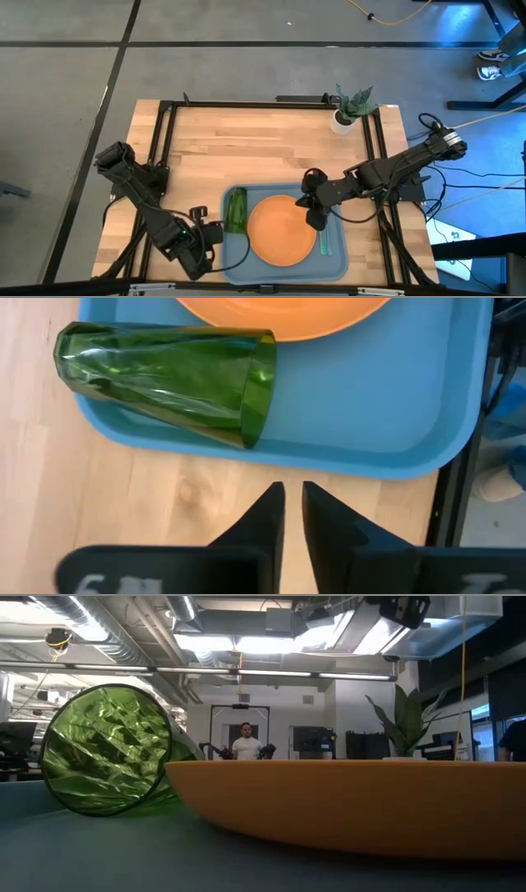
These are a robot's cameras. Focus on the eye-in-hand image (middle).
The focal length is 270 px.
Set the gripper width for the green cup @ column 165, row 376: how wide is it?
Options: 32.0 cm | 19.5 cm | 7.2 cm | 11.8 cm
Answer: 7.2 cm
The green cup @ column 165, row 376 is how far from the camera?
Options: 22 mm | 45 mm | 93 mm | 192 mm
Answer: 192 mm
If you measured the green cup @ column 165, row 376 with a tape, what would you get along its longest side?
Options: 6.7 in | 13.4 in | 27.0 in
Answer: 6.7 in
